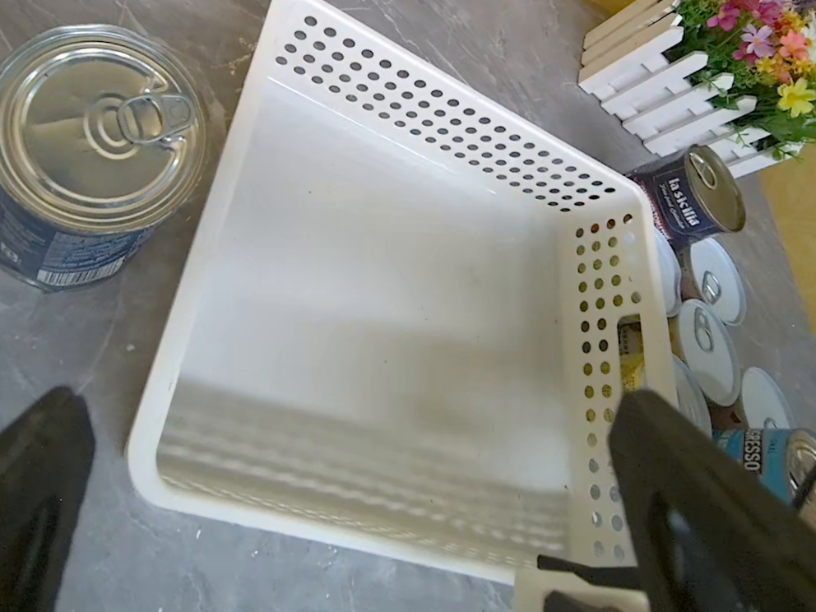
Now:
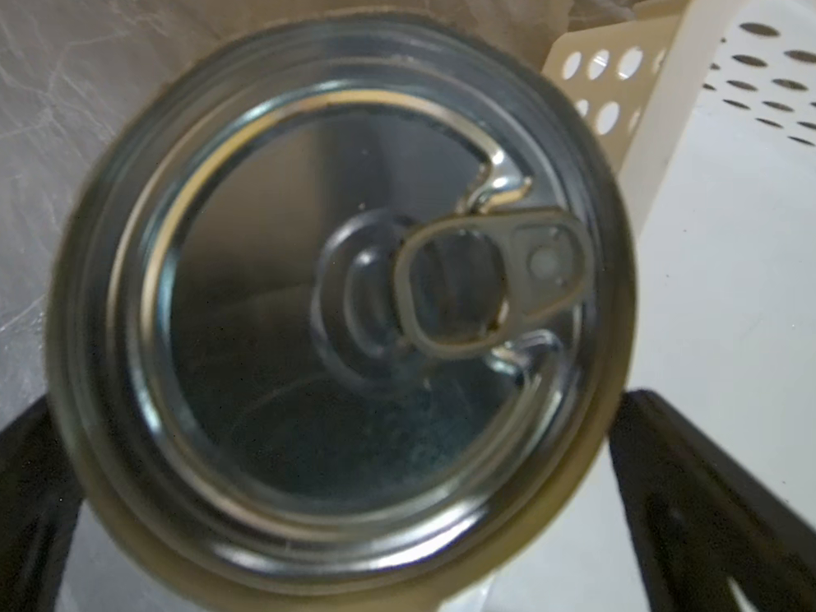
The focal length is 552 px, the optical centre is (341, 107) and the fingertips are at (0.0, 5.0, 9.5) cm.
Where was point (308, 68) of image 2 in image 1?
[78, 42]
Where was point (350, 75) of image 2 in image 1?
[93, 45]
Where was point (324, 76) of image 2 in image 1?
[84, 46]
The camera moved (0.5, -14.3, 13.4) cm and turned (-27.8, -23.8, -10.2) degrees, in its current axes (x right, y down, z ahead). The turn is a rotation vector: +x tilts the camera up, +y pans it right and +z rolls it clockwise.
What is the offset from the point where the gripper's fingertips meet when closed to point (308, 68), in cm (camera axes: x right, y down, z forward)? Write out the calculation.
In image 1: (78, 42)
Lens distortion: small
Corrected for the turn = (78, 42) rotated by (27.8, 23.8, 10.2) degrees = (344, -283)
Parallax in y = -283 − 68 = -351 px
Pixels from centre = -283 − 107 = -390 px
Depth = (focal length × move down − pixels from centre × move ahead) / parallax = (552 × (-14.3) − (-390) × 13.4) / (-351) = (-7893.6 − (-5226)) / (-351) = -2667.6 / (-351) = 7.6 cm
Right of the camera = (x − centre x) × depth / focal length = (308 − 341) × 7.6 / 552 = -0.5 cm
Down from the camera = (y − centre y) × depth / focal length = (68 − 107) × 7.6 / 552 = -0.5 cm
From the fingertips = (right, down, depth) − fingertips = (-0.5, -0.5, 7.6) − (0.0, 5.0, 9.5) = (-0.5, -5.5, -1.9) cm
Between the fingers? no
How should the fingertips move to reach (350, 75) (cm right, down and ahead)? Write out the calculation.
In image 1: (93, 45)
Lens distortion: small
Corrected for the turn = (93, 45) rotated by (27.8, 23.8, 10.2) degrees = (359, -278)
Parallax in y = -278 − 75 = -353 px
Pixels from centre = -278 − 107 = -385 px
Depth = (focal length × move down − pixels from centre × move ahead) / parallax = (552 × (-14.3) − (-385) × 13.4) / (-353) = (-7893.6 − (-5159)) / (-353) = -2734.6 / (-353) = 7.7 cm
Right of the camera = (x − centre x) × depth / focal length = (350 − 341) × 7.7 / 552 = 0.1 cm
Down from the camera = (y − centre y) × depth / focal length = (75 − 107) × 7.7 / 552 = -0.4 cm
From the fingertips = (right, down, depth) − fingertips = (0.1, -0.4, 7.7) − (0.0, 5.0, 9.5) = (0.1, -5.4, -1.8) cm
Between the fingers? no
